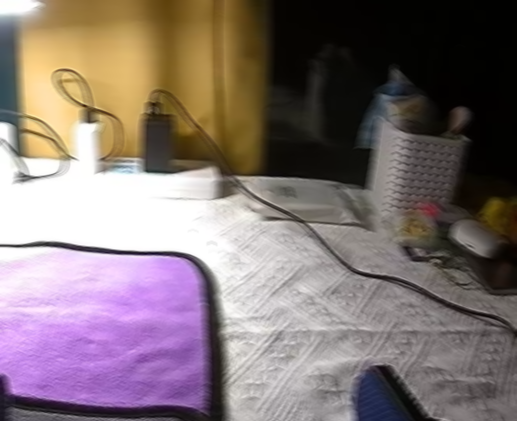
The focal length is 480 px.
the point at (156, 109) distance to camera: 55.4 cm
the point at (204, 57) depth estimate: 57.1 cm
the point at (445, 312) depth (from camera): 41.9 cm
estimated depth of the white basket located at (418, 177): 56.4 cm
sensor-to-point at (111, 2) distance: 52.4 cm
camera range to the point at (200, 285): 40.9 cm
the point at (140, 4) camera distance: 52.7 cm
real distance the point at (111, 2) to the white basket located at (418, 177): 42.3 cm
